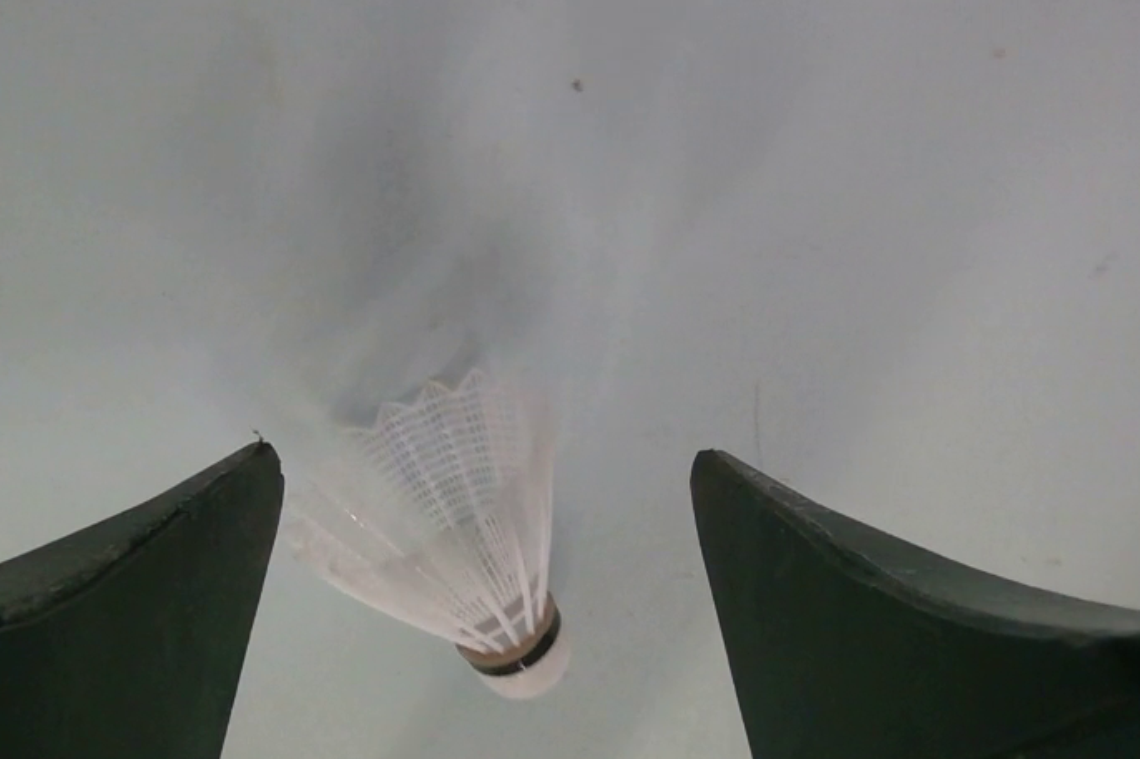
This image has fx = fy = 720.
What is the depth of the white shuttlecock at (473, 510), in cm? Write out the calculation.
Physical size ≈ 6.7 cm
Opposite edges: (403, 620), (542, 406)
Apparent size = √((542 - 403)² + (620 - 406)²) = 255 px
Distance = focal length · physical size / apparent size = 720 · 6.7 / 255 = 18.9 cm
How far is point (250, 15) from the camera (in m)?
0.17
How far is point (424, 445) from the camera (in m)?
0.19
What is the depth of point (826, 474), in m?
0.20
